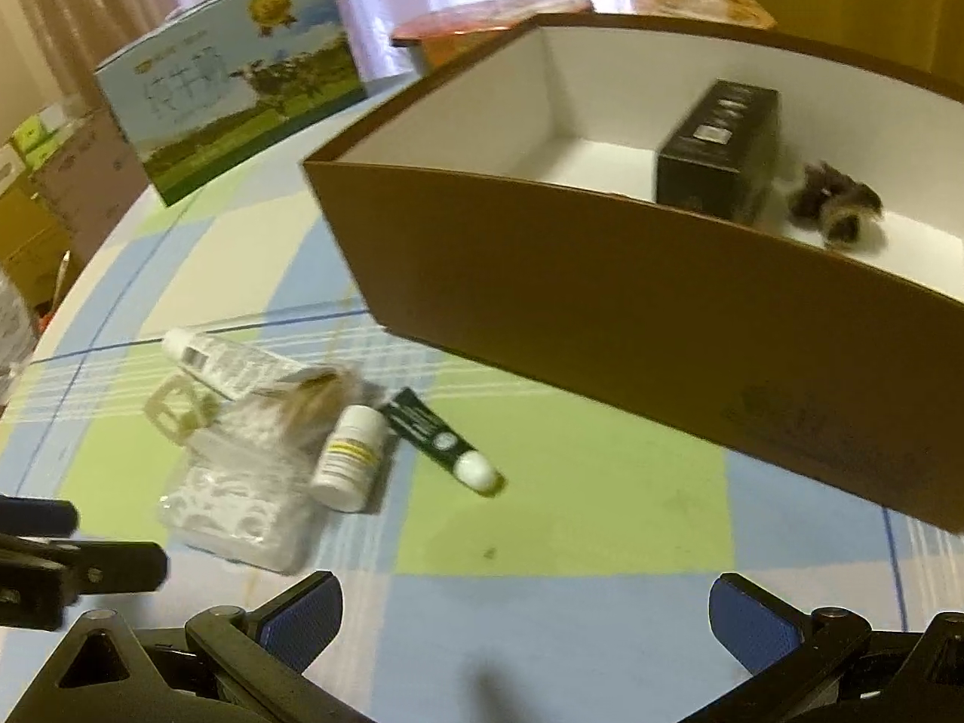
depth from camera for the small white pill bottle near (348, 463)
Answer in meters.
0.247 meters
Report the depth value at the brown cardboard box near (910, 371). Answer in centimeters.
15.2 centimeters
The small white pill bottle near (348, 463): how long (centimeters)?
5.2 centimeters
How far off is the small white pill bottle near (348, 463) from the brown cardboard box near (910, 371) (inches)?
9.0 inches
